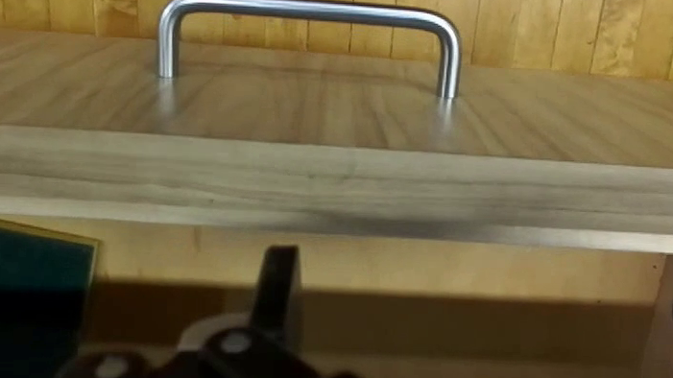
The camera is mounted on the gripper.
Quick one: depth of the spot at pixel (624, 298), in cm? 33.0 cm
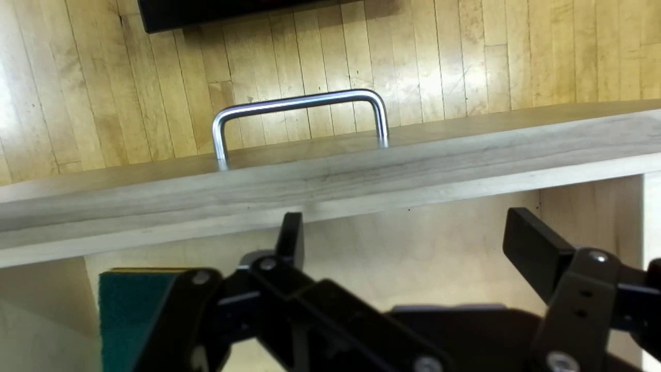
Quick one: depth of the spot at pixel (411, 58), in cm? 91.3 cm
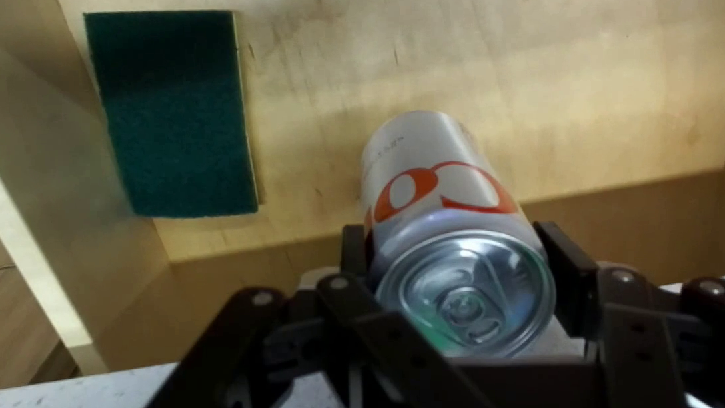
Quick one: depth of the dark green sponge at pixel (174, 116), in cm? 26.0 cm
